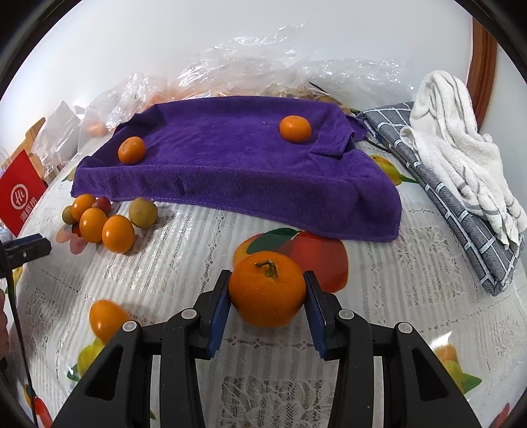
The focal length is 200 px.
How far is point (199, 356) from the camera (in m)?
0.061
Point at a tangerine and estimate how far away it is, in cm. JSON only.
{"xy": [266, 292], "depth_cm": 9.0}
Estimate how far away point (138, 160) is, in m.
0.214
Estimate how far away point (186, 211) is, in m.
0.170
